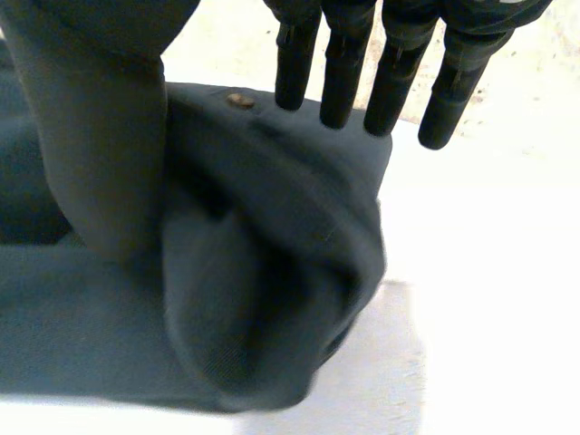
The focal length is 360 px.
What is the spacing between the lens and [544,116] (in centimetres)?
53.9
